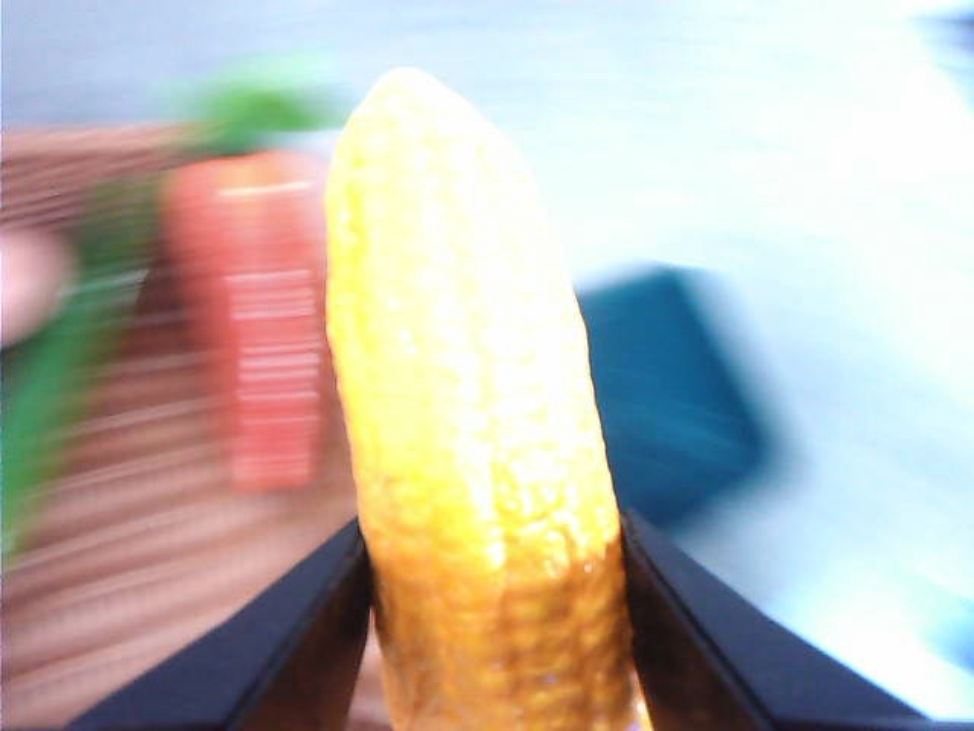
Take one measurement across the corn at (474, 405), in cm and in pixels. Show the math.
Real size ≈ 3.9 cm
Opposite edges: (347, 426), (593, 386)
Size in pixels = sqrt((593 - 347)^2 + (426 - 386)^2) = 249 px
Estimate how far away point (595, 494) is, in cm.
10.1
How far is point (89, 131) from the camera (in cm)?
27.5
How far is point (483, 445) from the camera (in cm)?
9.2
